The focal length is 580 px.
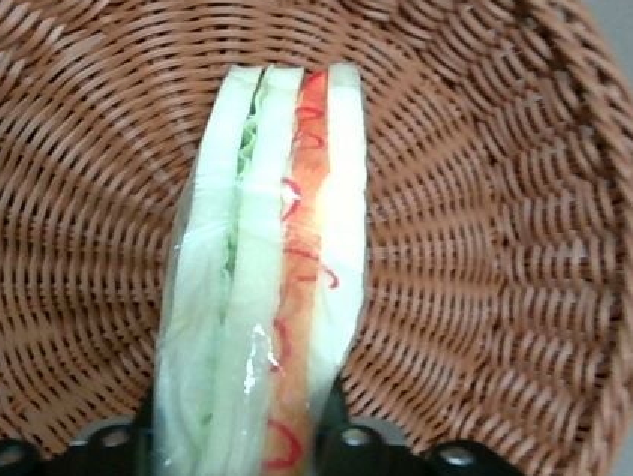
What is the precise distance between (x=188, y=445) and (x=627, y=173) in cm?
17.0

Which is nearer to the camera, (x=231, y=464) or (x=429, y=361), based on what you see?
(x=231, y=464)

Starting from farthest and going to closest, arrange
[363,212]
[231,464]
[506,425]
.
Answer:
[506,425] > [363,212] > [231,464]

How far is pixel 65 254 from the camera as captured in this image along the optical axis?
0.727 ft

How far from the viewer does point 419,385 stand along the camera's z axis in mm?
246

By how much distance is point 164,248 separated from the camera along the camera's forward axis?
8.95 inches

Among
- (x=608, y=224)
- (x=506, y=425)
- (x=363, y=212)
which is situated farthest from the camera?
(x=506, y=425)

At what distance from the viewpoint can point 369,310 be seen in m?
0.241

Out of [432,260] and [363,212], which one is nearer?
[363,212]

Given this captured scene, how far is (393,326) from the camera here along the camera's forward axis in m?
0.243

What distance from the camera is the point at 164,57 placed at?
8.78 inches

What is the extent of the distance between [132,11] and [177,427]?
160 mm

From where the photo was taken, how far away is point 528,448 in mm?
228

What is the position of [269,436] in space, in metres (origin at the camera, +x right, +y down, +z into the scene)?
(-0.011, 0.044, 0.132)

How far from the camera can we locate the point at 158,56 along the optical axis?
222mm

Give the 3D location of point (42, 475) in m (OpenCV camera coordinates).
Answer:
(-0.053, 0.046, 0.113)

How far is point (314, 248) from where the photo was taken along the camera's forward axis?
148 millimetres

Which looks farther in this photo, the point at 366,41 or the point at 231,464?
the point at 366,41

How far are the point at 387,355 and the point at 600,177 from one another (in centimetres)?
10.6

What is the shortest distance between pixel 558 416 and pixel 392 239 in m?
0.091

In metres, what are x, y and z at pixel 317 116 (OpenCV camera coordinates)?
(0.000, -0.035, 0.166)

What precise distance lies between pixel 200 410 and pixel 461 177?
0.491 feet

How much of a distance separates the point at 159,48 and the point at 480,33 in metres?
0.122
